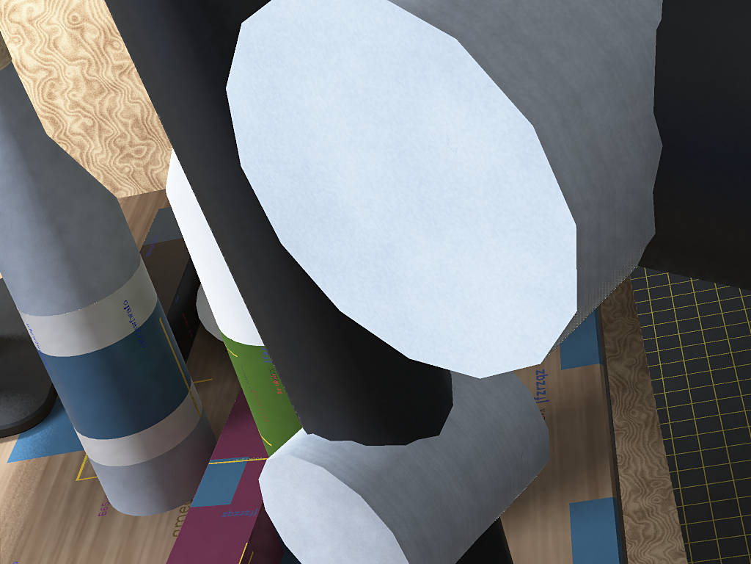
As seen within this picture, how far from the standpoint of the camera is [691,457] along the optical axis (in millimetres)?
2163

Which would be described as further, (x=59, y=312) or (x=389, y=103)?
(x=59, y=312)

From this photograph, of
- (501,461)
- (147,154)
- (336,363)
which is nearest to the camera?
(336,363)

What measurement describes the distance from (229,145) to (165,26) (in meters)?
0.05

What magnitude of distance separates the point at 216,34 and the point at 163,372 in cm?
38.7

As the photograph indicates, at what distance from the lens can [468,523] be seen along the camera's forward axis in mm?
547

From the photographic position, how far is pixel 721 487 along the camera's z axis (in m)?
2.09

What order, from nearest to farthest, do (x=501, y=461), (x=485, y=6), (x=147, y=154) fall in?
(x=485, y=6) < (x=501, y=461) < (x=147, y=154)

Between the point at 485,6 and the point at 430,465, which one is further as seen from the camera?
the point at 430,465

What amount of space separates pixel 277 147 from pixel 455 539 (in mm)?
304

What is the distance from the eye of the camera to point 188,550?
2.474 ft

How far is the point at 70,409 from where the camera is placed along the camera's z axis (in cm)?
82.4

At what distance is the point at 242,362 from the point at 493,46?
49.2 cm

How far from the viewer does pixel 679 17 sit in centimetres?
24.3

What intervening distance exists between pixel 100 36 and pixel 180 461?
2.038 feet

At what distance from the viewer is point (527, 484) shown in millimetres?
582

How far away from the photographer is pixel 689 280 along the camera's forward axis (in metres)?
2.56

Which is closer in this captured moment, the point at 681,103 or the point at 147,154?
the point at 681,103

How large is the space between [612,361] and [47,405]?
710mm

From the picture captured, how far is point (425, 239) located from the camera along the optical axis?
10.09 inches

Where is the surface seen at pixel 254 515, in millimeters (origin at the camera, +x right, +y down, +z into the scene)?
(-66, 127, 764)

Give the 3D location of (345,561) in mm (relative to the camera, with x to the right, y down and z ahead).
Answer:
(-12, 111, 558)

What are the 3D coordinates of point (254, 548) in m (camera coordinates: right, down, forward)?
(-0.065, 0.143, 0.753)
